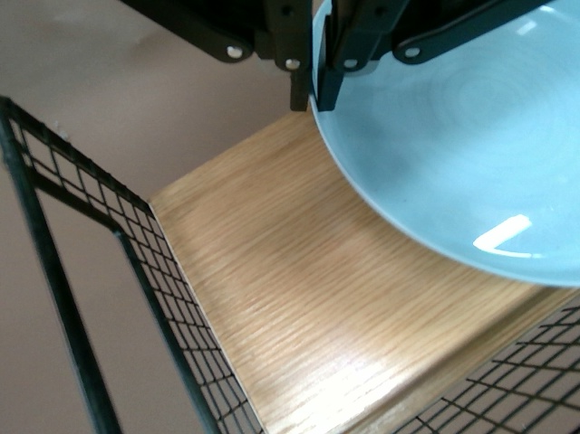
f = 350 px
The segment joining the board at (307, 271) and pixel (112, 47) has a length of forty-five centimetres.
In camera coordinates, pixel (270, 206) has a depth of eighteen centimetres.
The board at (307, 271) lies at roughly seventeen centimetres from the camera.
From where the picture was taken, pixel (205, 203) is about eighteen centimetres away.
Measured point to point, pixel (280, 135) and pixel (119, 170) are twenty-seven centimetres apart.
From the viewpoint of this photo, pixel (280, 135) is nineteen centimetres away.
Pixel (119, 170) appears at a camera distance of thirty-nine centimetres.
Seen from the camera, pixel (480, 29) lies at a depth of ten centimetres.
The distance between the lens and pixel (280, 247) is seventeen centimetres.
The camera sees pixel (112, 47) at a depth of forty-five centimetres.
